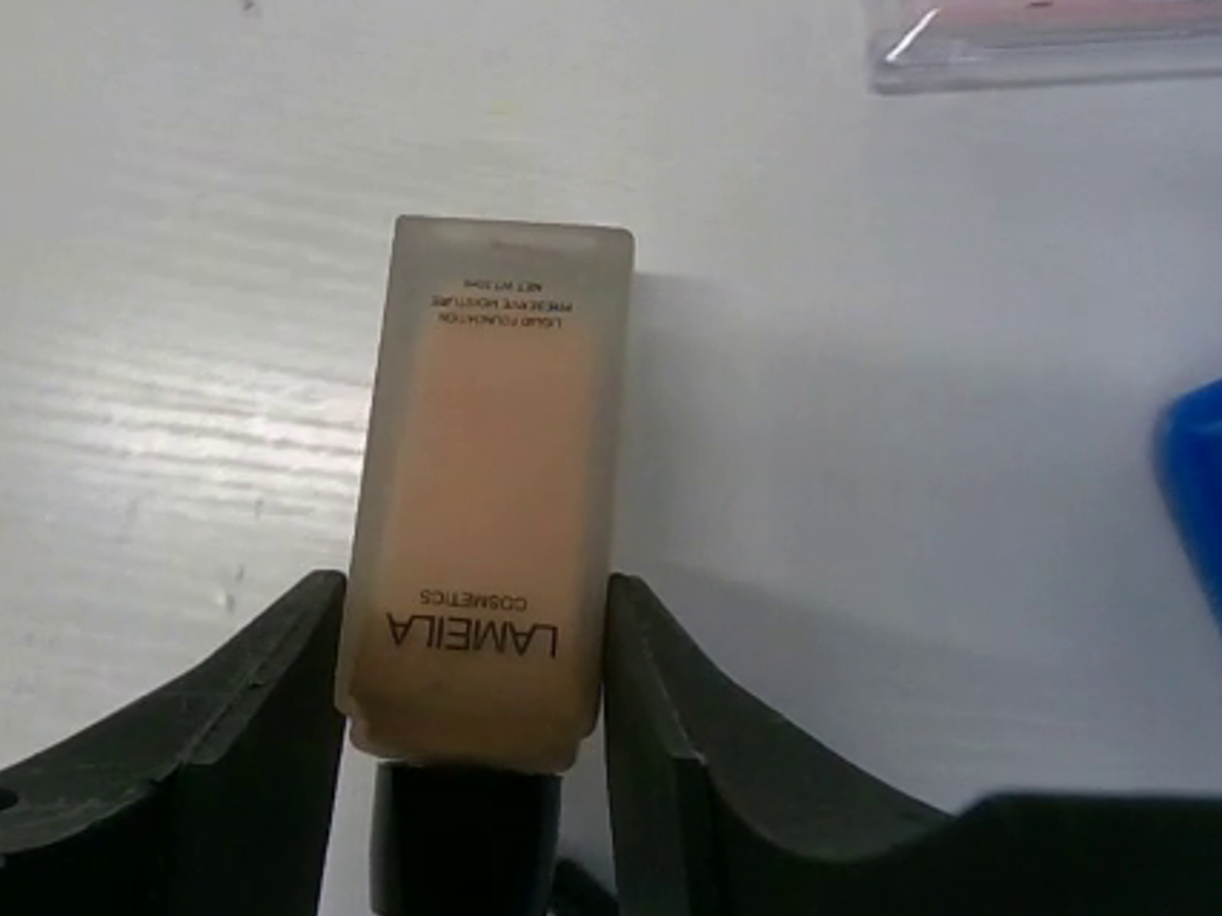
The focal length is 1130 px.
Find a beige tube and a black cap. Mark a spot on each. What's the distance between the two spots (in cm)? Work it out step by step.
Beige tube: at (482, 545), depth ≈ 13.5 cm
Black cap: at (465, 837), depth ≈ 13.6 cm
Gap in the image plane ≈ 3.5 cm
Depth gap = 13.6 − 13.5 = 0.1 cm
Straight-line distance = √(gap in the image plane² + depth gap²) = √(3.5² + 0.1²) = 3.5 cm
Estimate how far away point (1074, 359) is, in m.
0.170
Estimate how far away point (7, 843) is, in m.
0.060
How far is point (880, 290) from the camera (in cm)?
17.3
